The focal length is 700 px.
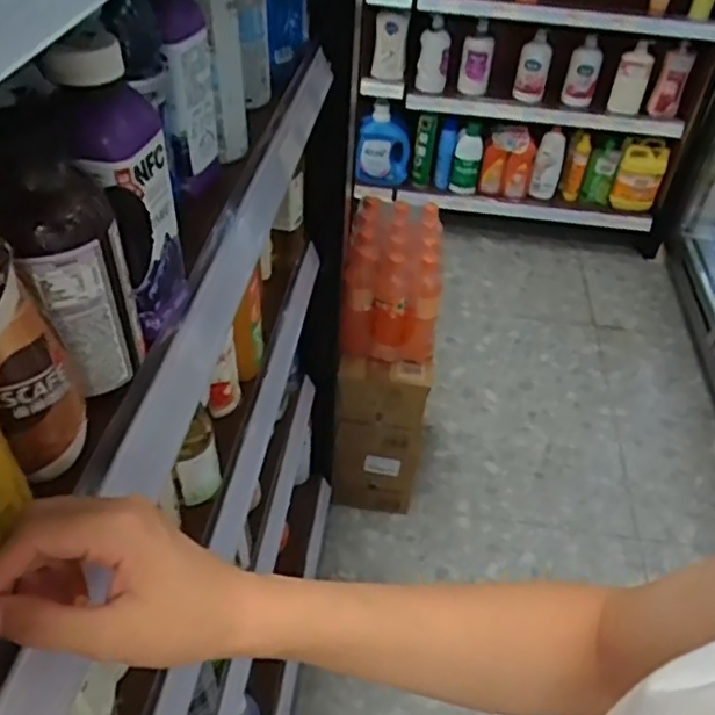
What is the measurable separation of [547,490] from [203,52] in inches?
56.62

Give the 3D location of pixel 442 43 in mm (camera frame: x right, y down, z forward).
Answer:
(297, -1091, 2455)

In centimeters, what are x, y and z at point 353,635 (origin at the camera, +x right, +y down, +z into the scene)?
(-0.2, 13.8, 34.8)

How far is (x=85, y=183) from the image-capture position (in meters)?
0.38

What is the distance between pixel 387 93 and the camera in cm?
248.8

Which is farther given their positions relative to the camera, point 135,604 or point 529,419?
point 529,419

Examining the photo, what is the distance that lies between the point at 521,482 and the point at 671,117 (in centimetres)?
131.4

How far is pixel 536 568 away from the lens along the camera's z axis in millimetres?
1678

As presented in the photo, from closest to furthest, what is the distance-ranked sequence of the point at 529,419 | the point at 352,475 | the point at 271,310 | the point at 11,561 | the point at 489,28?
1. the point at 11,561
2. the point at 271,310
3. the point at 352,475
4. the point at 529,419
5. the point at 489,28

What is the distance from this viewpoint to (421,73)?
2.60 m

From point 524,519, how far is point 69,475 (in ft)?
4.89

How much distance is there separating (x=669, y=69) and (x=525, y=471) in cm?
131.6

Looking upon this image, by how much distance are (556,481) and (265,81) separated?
1.33 m

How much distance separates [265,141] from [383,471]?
3.530 ft

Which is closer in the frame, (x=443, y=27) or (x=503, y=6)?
(x=503, y=6)

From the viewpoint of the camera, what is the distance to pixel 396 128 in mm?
2606

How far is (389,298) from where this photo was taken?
137.4 centimetres

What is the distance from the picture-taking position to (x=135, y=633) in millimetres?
310

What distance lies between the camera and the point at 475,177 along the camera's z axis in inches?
107.86

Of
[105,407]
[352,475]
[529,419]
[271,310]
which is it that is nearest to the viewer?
[105,407]

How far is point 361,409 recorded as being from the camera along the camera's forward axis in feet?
4.89

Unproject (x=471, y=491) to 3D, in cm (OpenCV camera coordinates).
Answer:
(29.4, 34.5, 179.8)
